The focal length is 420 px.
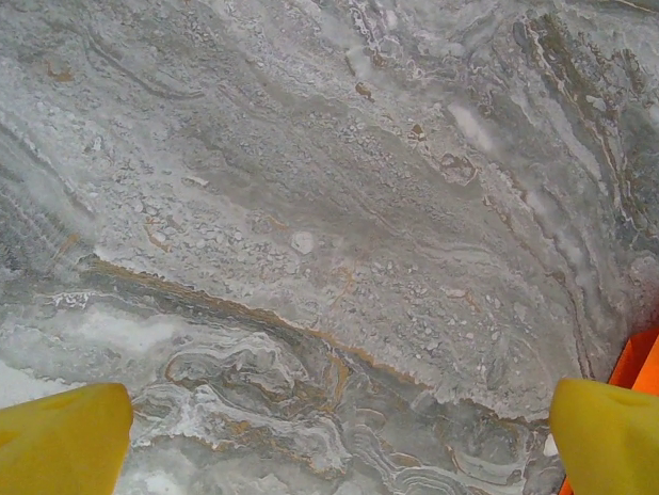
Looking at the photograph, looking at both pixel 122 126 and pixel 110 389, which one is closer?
pixel 110 389

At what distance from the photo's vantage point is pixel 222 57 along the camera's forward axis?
19.0 centimetres

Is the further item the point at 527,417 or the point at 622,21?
the point at 622,21

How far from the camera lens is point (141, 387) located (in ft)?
0.550

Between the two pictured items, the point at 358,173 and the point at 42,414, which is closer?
the point at 42,414

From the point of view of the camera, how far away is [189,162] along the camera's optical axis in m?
0.181

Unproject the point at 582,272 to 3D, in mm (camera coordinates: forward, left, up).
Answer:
(242, -148, -15)

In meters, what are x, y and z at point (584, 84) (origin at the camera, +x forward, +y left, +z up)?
(0.256, -0.158, 0.101)

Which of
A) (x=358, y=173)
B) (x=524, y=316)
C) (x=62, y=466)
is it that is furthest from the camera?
(x=524, y=316)

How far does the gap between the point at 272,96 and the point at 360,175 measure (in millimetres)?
56

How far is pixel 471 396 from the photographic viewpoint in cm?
21.2

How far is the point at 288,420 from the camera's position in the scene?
7.24 inches

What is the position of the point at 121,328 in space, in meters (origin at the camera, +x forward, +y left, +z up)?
(0.167, 0.084, -0.032)

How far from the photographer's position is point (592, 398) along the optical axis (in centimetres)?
7.9

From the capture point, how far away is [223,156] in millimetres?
186

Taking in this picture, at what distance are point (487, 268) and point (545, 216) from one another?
5.1cm

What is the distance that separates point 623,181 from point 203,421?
0.905 feet

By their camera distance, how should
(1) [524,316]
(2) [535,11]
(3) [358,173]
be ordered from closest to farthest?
(3) [358,173] → (1) [524,316] → (2) [535,11]

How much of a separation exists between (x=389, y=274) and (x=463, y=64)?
12.5 cm

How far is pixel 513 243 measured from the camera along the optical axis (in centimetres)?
22.9

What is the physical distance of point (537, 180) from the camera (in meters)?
0.238

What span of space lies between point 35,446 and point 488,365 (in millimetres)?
201

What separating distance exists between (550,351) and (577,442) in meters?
0.164
